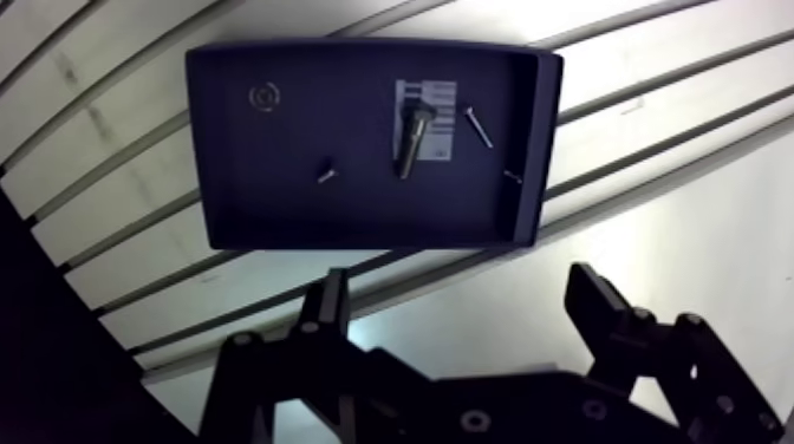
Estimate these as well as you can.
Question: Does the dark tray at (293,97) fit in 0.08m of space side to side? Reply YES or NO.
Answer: NO

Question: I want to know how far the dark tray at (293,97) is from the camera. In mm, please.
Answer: around 258mm

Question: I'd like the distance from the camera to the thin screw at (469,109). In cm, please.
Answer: around 26.1cm

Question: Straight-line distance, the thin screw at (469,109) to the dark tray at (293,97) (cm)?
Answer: around 10.5cm

